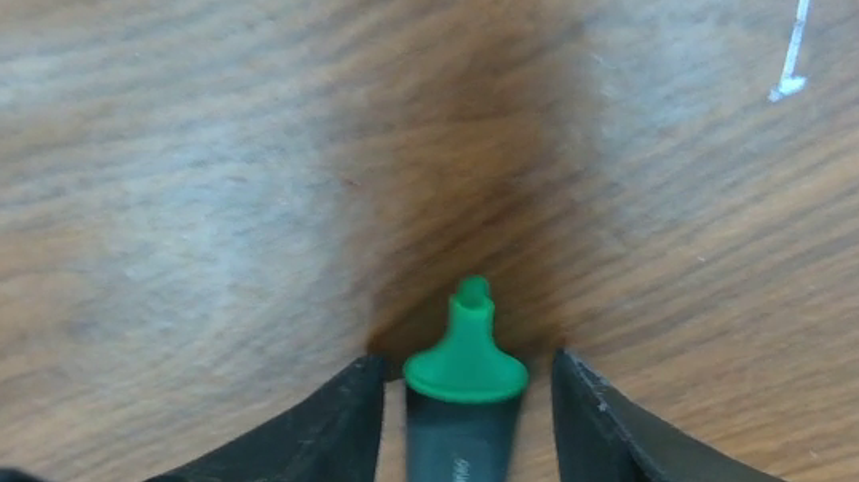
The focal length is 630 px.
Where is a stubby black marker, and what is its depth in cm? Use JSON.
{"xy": [465, 385], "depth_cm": 14.3}
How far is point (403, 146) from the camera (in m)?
0.121
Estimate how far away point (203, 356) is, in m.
0.148
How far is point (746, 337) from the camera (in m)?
0.149
